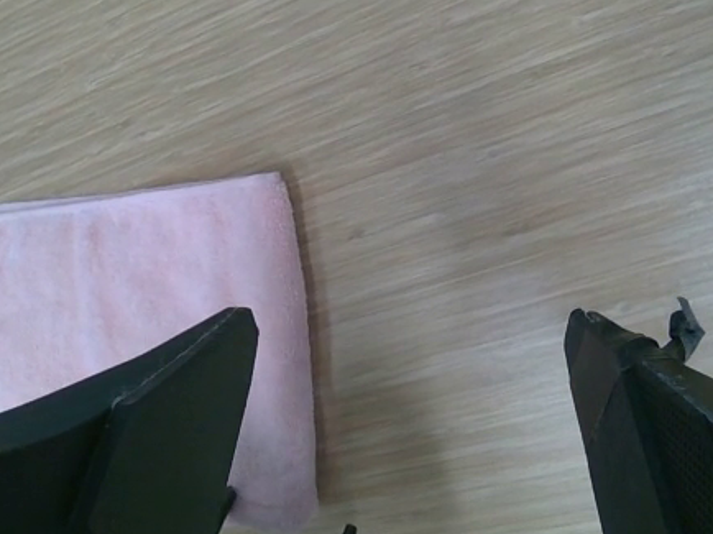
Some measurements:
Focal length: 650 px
In camera coordinates, pixel (x=454, y=460) has a depth of 0.334 meters.
In this image, the depth of pixel (x=156, y=265) is roughly 0.365 meters.
The camera depth at pixel (x=347, y=480) is 0.357 meters.
